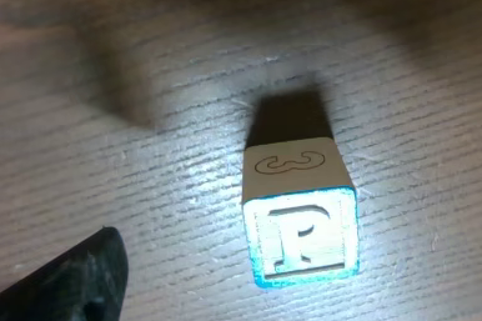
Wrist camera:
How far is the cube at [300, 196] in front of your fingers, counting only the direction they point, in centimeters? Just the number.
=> 1.4
